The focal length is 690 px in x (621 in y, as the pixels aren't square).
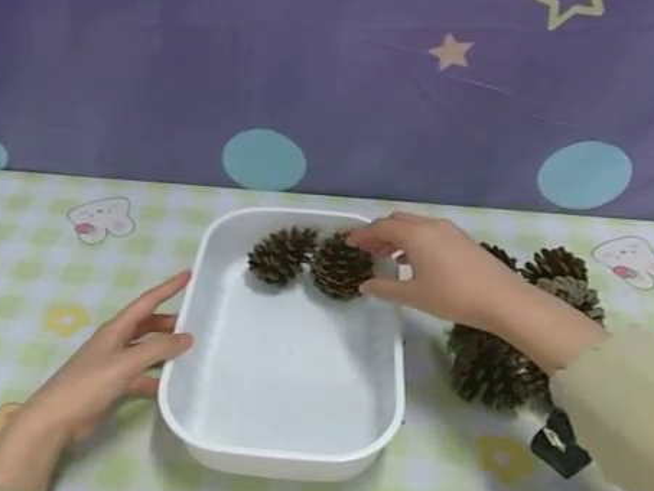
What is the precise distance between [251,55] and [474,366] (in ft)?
1.125

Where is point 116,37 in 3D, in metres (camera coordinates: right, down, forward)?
(-0.189, -0.207, 0.591)

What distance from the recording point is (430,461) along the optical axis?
51.0 centimetres

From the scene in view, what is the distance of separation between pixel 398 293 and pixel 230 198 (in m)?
0.299

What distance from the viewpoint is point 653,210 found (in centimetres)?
70.7

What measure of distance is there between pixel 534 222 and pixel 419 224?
0.278 metres

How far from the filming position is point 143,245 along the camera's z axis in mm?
645

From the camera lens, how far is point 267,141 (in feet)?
2.168

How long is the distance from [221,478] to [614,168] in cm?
46.9

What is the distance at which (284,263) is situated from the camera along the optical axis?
59.1 cm

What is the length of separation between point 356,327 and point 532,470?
6.70 inches

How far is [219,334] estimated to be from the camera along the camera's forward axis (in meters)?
0.571

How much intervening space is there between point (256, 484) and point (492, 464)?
0.166 meters

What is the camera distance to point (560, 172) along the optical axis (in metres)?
0.676

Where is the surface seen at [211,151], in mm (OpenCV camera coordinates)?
(-116, -104, 676)

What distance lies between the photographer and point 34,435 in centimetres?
41.4

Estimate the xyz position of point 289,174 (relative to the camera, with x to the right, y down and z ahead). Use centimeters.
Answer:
(-3.9, -8.0, 69.2)

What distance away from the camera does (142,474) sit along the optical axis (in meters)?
0.482
